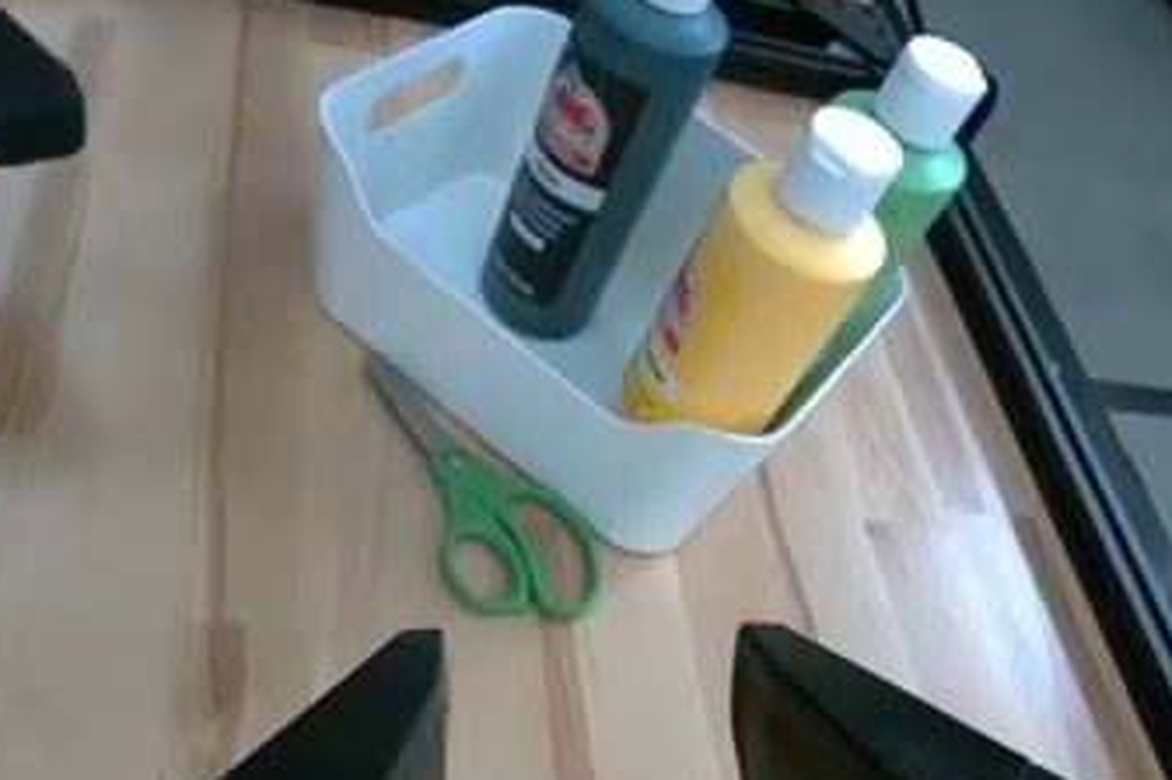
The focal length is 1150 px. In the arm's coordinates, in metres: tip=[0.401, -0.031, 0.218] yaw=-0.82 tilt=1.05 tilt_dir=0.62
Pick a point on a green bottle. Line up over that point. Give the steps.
Green bottle: pixel (925, 99)
Going straight down, the gripper lands: below the image
Gap right in the image ≈ 0.134 m
Gap up in the image ≈ 0.255 m
Image right, in the arm's axes = (cos(yaw), sin(yaw)) = (cos(-0.82), sin(-0.82)) = (0.682, -0.731)
Image up, in the arm's axes = (-sin(yaw), cos(yaw)) = (0.731, 0.682)
Move = gap right × image right + gap up × image up = 0.134 × (0.682, -0.731) + 0.255 × (0.731, 0.682) = (0.278, 0.076) m
Goal = tip + move = (0.401, -0.031) + (0.278, 0.076) = (0.679, 0.045) m
Length of the move = √(0.278² + 0.076²) = 0.288 m
Lined up before moving (within 0.02 m)? 0.288 ≥ 0.02, so no
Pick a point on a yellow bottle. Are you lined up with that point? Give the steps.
Yellow bottle: pixel (785, 260)
Going straight down, the gripper lands: below the image
Gap right in the image ≈ 0.087 m
Gap up in the image ≈ 0.190 m
Image right, in the arm's axes = (cos(yaw), sin(yaw)) = (cos(-0.82), sin(-0.82)) = (0.682, -0.731)
Image up, in the arm's axes = (-sin(yaw), cos(yaw)) = (0.731, 0.682)
Move = gap right × image right + gap up × image up = 0.087 × (0.682, -0.731) + 0.190 × (0.731, 0.682) = (0.198, 0.066) m
Goal = tip + move = (0.401, -0.031) + (0.198, 0.066) = (0.599, 0.035) m
Length of the move = √(0.198² + 0.066²) = 0.209 m
Lined up (within 0.02 m)? 0.209 ≥ 0.02, so no
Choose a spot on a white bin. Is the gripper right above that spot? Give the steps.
White bin: pixel (414, 169)
Going straight down, the gripper lands: below the image
Gap right in the image ≈ -0.006 m
Gap up in the image ≈ 0.343 m
Image right, in the arm's axes = (cos(yaw), sin(yaw)) = (cos(-0.82), sin(-0.82)) = (0.682, -0.731)
Image up, in the arm's axes = (-sin(yaw), cos(yaw)) = (0.731, 0.682)
Move = gap right × image right + gap up × image up = -0.006 × (0.682, -0.731) + 0.343 × (0.731, 0.682) = (0.247, 0.238) m
Goal = tip + move = (0.401, -0.031) + (0.247, 0.238) = (0.648, 0.207) m
Length of the move = √(0.247² + 0.238²) = 0.343 m
Lined up (within 0.02 m)? 0.343 ≥ 0.02, so no
